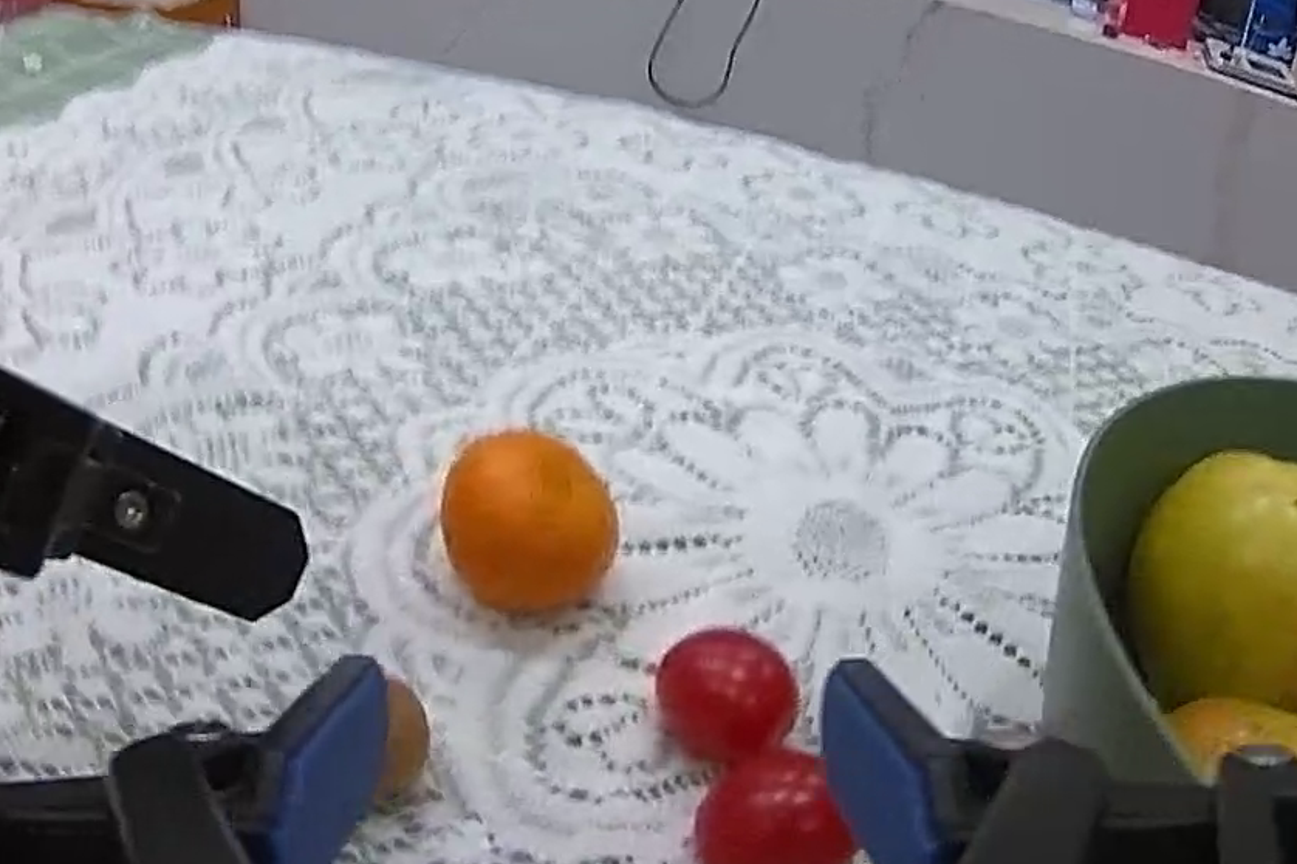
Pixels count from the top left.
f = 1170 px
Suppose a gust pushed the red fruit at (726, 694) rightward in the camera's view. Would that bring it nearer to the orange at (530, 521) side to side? no
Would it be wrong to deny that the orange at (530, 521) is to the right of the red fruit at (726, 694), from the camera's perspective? no
